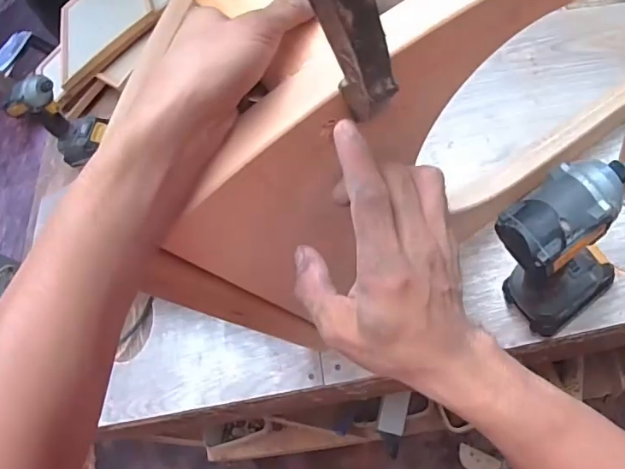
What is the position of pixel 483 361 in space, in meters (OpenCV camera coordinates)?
(0.106, 0.078, 0.309)

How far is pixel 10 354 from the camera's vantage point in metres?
0.20

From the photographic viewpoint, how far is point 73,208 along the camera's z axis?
23.1 centimetres

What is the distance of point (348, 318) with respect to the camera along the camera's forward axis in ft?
1.00

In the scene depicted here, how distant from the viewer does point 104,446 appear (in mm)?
1765

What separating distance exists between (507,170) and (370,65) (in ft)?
1.25

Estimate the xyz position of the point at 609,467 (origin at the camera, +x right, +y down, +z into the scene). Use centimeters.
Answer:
(19.0, 14.7, 27.6)

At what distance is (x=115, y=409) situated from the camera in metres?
0.72

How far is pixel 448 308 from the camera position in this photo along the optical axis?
0.30 meters

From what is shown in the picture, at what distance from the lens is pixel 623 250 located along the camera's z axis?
523mm

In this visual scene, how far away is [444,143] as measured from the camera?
666 millimetres

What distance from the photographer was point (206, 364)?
67.7 cm

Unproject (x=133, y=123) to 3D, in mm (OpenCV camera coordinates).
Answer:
(-87, -55, 241)

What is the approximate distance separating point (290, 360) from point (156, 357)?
0.22m
